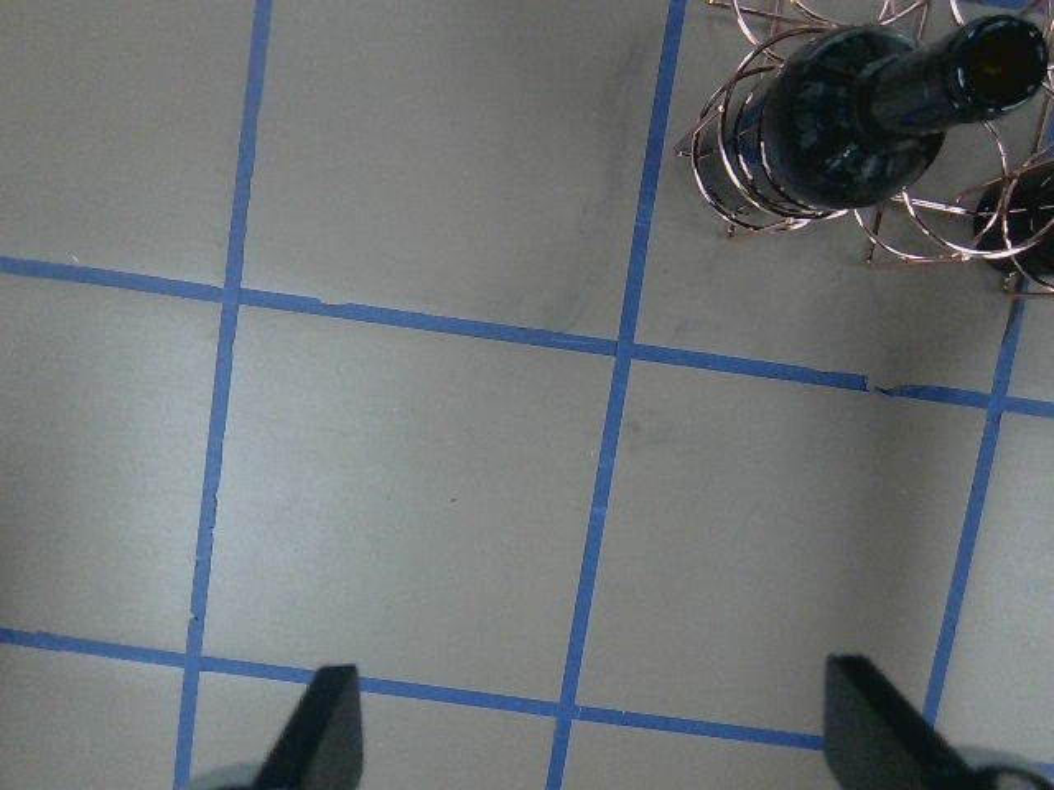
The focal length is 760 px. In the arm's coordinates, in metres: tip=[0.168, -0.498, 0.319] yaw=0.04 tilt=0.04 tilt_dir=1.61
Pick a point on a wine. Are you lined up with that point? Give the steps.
Wine: pixel (844, 127)
Spot straight below the gripper: (551, 459)
Gap right in the image ≈ 0.109 m
Gap up in the image ≈ 0.152 m
Image right, in the arm's axes = (cos(yaw), sin(yaw)) = (cos(0.04), sin(0.04)) = (0.999, 0.040)
Image up, in the arm's axes = (-sin(yaw), cos(yaw)) = (-0.040, 0.999)
Move = gap right * image right + gap up * image up = 0.109 * (0.999, 0.040) + 0.152 * (-0.040, 0.999) = (0.103, 0.156) m
New position = tip + move = (0.168, -0.498) + (0.103, 0.156) = (0.271, -0.342) m
Distance to move = sqrt(0.103^2 + 0.156^2) = 0.187 m
Lined up (within 0.02 m)? 0.187 >= 0.02, so no
